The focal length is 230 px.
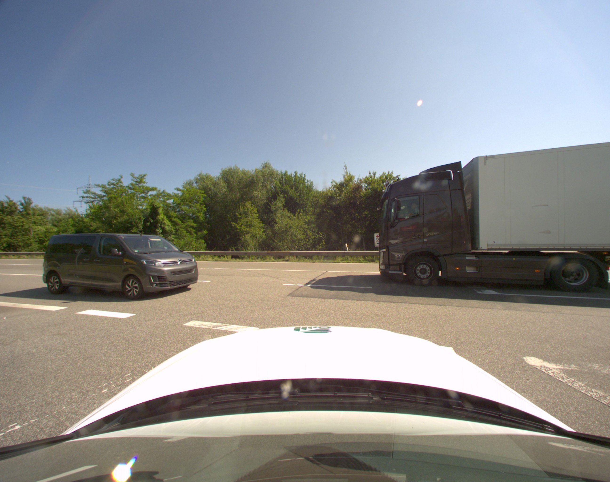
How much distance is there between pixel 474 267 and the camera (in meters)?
7.19

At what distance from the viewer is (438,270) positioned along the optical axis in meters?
7.29

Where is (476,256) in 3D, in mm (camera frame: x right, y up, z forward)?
(5332, -522, 7290)

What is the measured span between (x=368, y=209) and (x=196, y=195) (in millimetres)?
24607

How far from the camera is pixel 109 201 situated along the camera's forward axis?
33651mm

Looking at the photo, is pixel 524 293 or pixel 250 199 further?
pixel 250 199

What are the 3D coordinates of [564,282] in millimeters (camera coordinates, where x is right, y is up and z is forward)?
(7113, -1172, 6368)

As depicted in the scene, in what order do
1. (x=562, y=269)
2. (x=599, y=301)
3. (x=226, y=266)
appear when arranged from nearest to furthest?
1. (x=599, y=301)
2. (x=562, y=269)
3. (x=226, y=266)

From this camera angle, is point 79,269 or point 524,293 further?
point 79,269

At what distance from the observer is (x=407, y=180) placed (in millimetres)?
7664

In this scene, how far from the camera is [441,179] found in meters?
7.33

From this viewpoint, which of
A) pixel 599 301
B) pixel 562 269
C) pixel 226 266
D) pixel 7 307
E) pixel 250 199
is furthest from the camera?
pixel 250 199

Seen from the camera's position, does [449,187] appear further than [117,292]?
Yes

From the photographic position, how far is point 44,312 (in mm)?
5283

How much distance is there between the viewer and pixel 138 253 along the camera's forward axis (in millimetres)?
7054

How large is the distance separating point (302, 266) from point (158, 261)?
7.74m

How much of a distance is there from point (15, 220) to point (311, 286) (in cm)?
4516

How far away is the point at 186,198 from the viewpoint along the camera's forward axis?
102 ft

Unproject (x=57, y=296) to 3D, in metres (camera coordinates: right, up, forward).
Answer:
(-7.65, -1.70, 6.94)

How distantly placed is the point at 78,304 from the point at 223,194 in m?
31.0

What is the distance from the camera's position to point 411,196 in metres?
7.56

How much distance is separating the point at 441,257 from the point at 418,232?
1034mm

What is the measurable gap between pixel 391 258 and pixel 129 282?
796cm
